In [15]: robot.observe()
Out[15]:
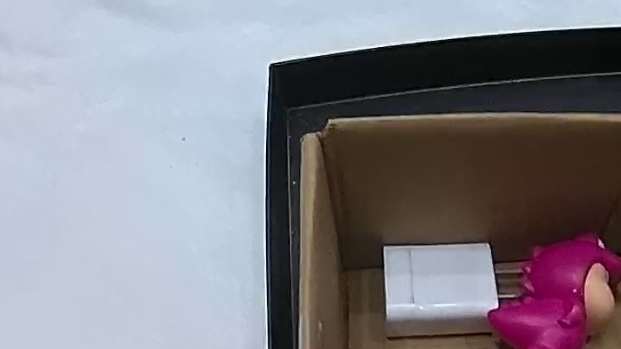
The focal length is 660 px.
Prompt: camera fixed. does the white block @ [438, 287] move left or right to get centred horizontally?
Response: left

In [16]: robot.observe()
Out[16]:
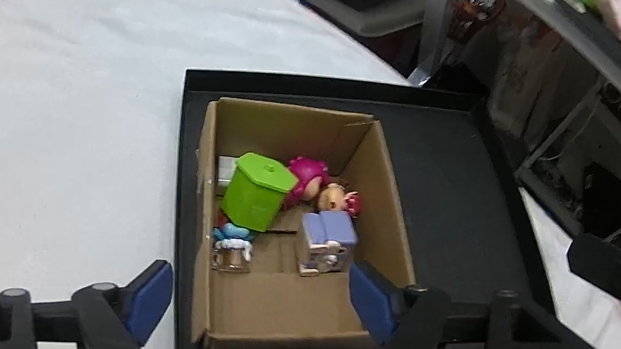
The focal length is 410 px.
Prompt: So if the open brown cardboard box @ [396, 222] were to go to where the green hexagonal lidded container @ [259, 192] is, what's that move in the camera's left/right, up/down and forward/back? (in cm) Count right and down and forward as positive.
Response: -11.1, -2.4, 2.0

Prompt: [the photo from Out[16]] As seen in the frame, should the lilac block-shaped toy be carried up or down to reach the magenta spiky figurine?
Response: up

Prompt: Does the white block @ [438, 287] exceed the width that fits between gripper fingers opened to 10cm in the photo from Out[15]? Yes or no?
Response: No.

